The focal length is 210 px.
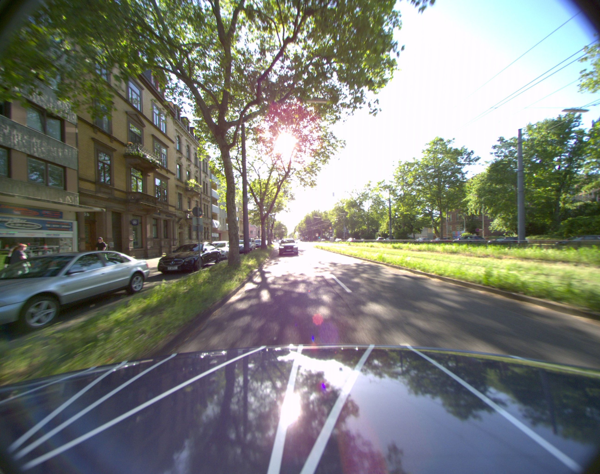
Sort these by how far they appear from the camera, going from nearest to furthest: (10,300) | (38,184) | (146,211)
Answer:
(10,300) → (38,184) → (146,211)

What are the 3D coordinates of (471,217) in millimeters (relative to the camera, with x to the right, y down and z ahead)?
(45349, -5687, 56182)

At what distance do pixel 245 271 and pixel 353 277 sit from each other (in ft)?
16.1

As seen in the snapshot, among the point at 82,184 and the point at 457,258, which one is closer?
the point at 457,258

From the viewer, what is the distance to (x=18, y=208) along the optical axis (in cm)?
1016

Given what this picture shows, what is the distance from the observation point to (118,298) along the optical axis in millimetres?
6555

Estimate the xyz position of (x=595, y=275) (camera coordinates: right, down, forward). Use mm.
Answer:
(9599, 1170, 6869)

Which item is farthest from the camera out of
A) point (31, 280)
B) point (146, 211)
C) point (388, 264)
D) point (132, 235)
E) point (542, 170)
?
point (542, 170)

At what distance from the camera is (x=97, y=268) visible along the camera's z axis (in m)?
5.47

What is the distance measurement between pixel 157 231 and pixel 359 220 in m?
59.3

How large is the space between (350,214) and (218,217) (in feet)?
126

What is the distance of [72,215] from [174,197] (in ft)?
41.1

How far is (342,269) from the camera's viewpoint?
1072 centimetres

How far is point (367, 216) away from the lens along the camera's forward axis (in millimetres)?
60431

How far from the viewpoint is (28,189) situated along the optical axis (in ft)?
34.2

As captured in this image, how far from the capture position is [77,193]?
12.9m

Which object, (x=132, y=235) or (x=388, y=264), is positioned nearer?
(x=388, y=264)

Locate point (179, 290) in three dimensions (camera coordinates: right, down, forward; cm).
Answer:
(-353, 150, 612)

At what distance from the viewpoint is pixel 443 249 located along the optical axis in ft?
52.0

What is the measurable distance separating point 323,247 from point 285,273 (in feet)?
59.6

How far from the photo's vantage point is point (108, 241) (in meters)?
15.3

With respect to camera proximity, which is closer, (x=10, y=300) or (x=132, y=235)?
(x=10, y=300)

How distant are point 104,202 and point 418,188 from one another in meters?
40.7
